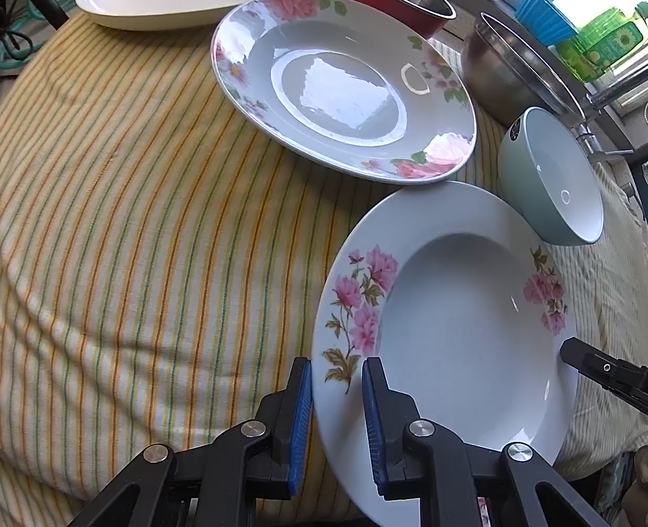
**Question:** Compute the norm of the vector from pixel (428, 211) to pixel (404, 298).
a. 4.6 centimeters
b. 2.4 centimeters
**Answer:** a

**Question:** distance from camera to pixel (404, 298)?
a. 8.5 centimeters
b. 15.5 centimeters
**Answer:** b

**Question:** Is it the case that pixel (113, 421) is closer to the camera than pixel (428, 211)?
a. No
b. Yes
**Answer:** b

